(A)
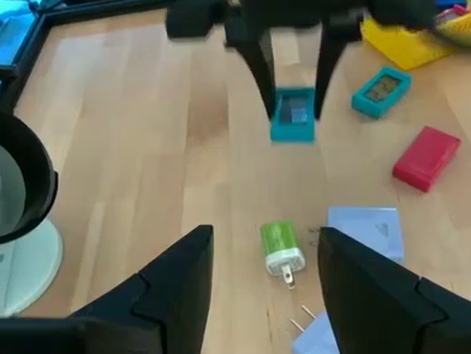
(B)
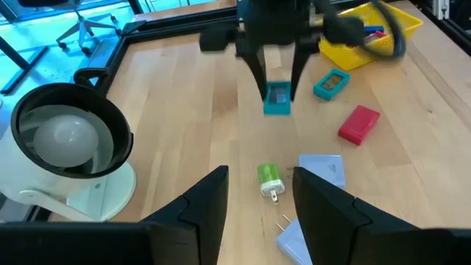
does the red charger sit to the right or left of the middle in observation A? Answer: Right
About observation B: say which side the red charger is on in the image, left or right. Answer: Right
